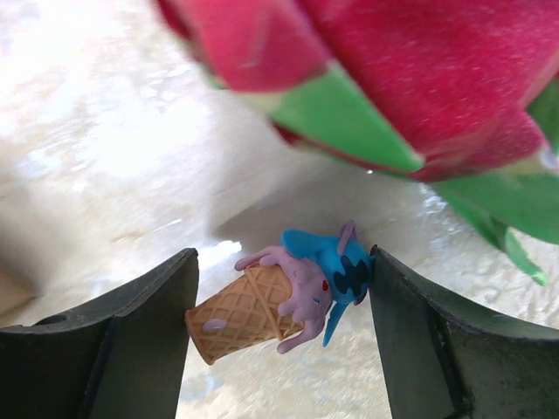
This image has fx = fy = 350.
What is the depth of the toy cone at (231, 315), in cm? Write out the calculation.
Physical span ~ 3.6 cm
Endpoints: (188, 330), (290, 295)
Span in the image = sqrt((290 - 188)**2 + (330 - 295)**2) = 108 px
Distance = focal length * physical span / span in the image = 350 * 3.6 / 108 = 11.7 cm
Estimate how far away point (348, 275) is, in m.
0.130
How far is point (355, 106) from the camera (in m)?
0.056
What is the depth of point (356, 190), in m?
0.147
